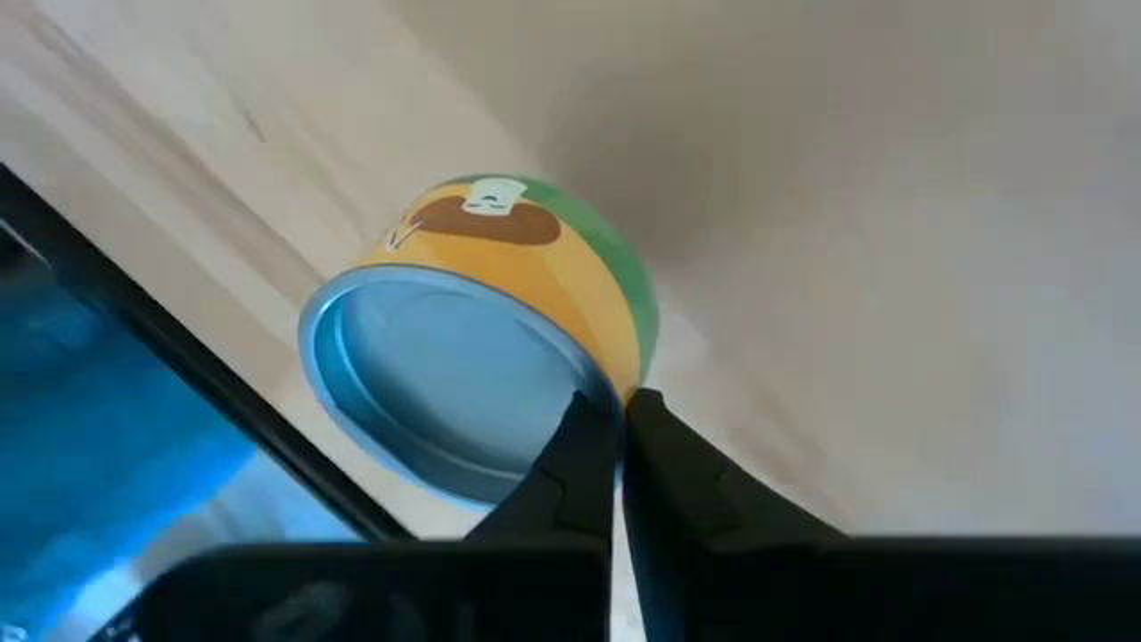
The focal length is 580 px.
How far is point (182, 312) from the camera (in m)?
0.256
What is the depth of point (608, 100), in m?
0.138
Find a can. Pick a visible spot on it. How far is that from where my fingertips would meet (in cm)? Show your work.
Where the fingertips would meet: at (625, 415), depth ≈ 10.9 cm
Can: at (405, 353), depth ≈ 11.8 cm
Ahead = object depth − fingertip depth = 11.8 − 10.9 = 0.9 cm
Right of the fingertips ≈ -4.4 cm
Down from the fingertips ≈ -1.1 cm
Total distance = √(ahead² + right² + down²) = √(0.9² + (-4.4)² + (-1.1)²) = 4.6 cm
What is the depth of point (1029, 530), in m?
0.154
